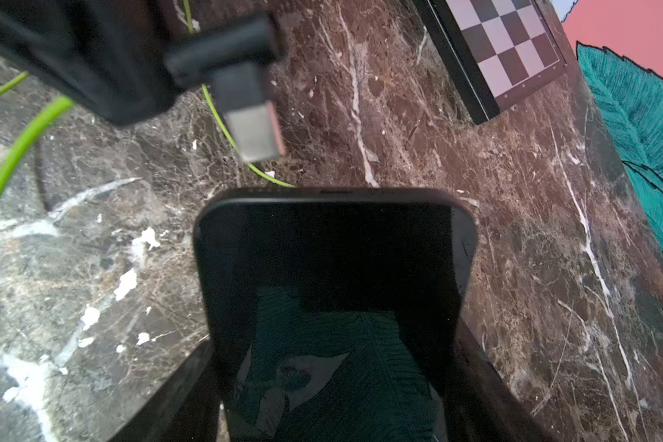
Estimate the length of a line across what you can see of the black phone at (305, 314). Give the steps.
Real span ≈ 6.6 cm
Opposite edges: (206, 314), (459, 314)
Span in the image = 459 - 206 = 253 px
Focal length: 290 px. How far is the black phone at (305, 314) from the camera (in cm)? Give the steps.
Distance from the camera = focal length * real span / span in the image = 290 * 6.6 / 253 = 7.6 cm
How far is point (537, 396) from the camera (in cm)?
25.2
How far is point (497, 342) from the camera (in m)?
0.25
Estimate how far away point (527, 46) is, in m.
0.30
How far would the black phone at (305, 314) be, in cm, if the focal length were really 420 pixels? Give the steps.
Distance from the camera = focal length * real span / span in the image = 420 * 6.6 / 253 = 11.0 cm
